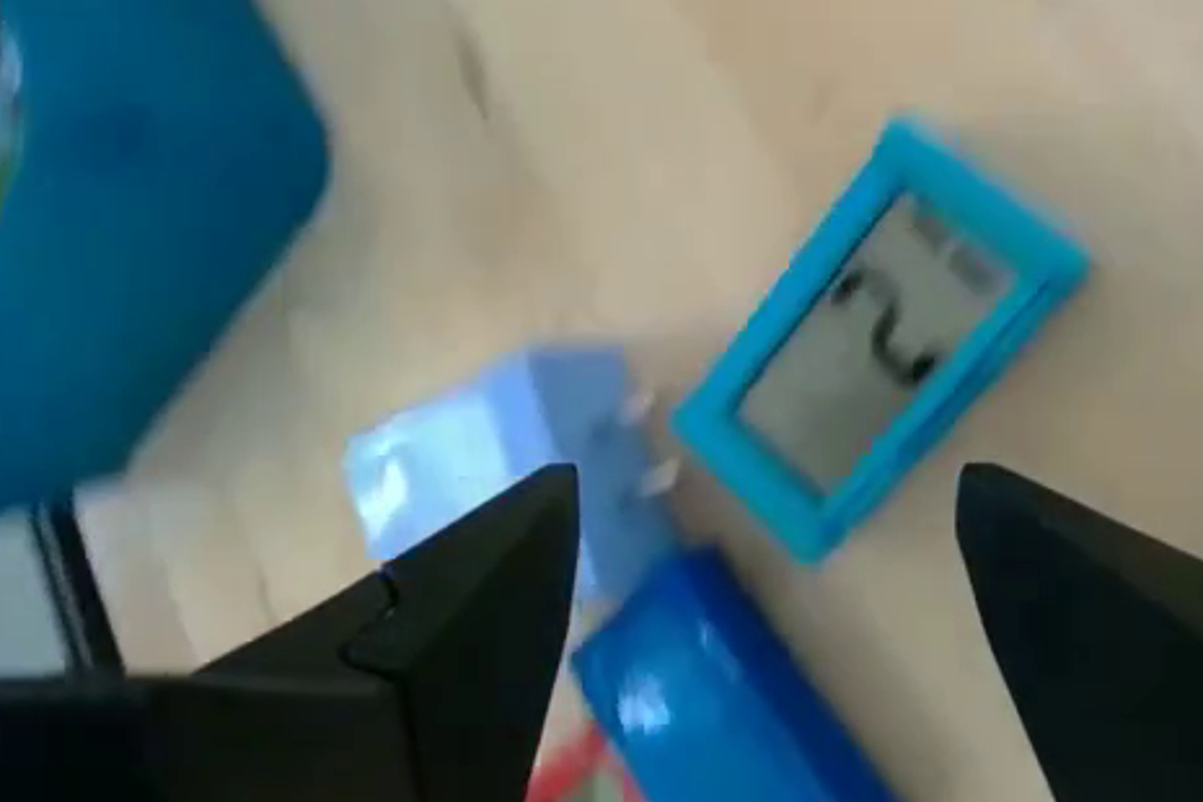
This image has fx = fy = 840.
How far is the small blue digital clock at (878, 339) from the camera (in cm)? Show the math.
Physical size ≈ 6.3 cm
Endpoints: (751, 505), (996, 187)
Size in pixels = √((996 − 751)² + (505 − 187)²) = 401 px
Depth = focal length × physical size / size in pixels = 840 × 6.3 / 401 = 13.2 cm
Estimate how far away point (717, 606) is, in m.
0.15
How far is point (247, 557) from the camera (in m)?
0.24
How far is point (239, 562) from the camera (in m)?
0.25
